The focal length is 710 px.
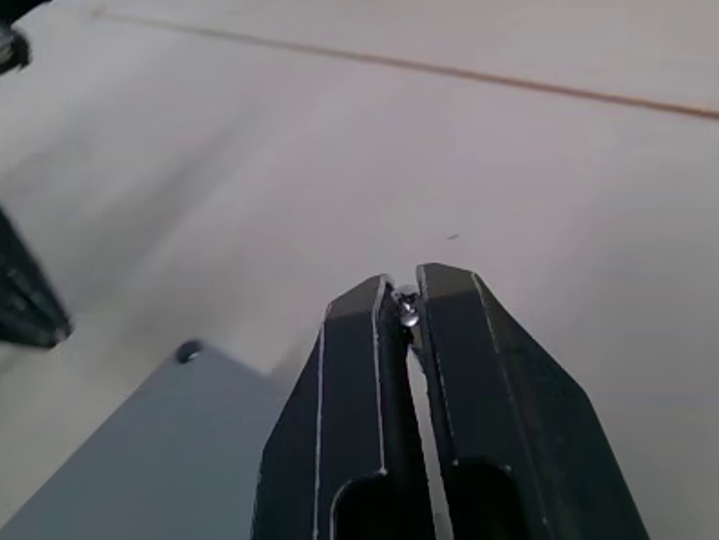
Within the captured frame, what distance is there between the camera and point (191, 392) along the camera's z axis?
0.502ft

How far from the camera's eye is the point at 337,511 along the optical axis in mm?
63

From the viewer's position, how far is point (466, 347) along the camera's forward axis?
7.5cm

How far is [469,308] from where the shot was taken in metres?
0.08

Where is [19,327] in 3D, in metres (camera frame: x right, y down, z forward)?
(-0.086, 0.014, 0.178)

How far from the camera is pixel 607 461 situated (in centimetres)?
6.6

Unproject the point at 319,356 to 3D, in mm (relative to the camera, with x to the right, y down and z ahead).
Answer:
(-5, 10, 81)

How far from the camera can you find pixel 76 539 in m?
0.13

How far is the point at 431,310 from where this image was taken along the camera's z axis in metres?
0.08

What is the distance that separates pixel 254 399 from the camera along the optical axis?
150 millimetres

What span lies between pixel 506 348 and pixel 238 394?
0.293 feet

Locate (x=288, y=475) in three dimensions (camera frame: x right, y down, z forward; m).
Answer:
(-0.007, 0.020, 0.068)

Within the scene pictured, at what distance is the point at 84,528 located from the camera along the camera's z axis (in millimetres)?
133
